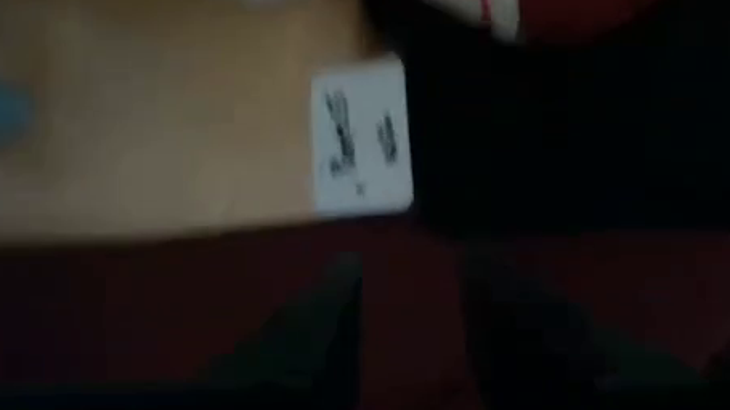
### If this photo were flipped horizontally, left to right, would the tag located at (360, 117) be on the left or right side of the cloth itself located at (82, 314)?
Left.

### If the picture were rotated 270 degrees clockwise, would the tag located at (360, 117) appear below or above the cloth itself?
Above.

### Which side of the photo is the black garment located at (685, 124) on, left or right?
Right.

